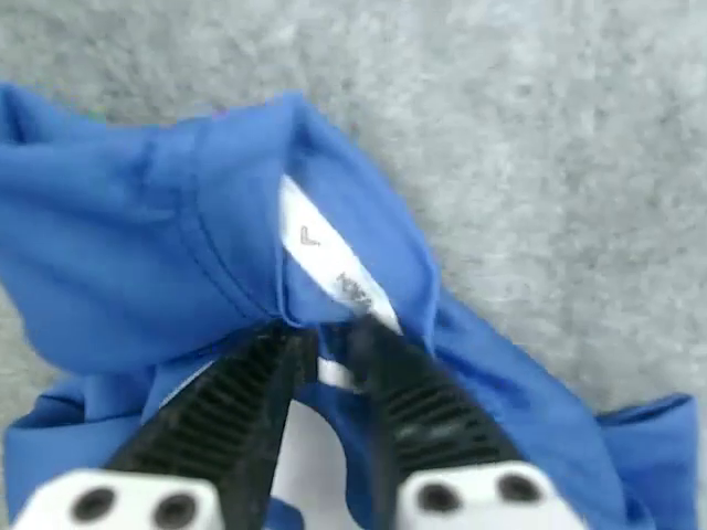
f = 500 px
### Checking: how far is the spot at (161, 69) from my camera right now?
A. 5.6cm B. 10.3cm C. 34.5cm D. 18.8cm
B

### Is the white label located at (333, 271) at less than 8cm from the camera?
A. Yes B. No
B

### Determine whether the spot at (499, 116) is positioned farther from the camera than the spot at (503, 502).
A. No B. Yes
B

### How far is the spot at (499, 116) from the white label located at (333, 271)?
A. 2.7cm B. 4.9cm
B

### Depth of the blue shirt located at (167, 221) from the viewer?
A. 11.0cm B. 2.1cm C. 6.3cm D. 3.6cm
A

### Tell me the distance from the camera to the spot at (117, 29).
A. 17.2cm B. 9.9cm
B

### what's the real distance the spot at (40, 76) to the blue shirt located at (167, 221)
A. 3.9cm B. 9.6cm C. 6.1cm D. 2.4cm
A

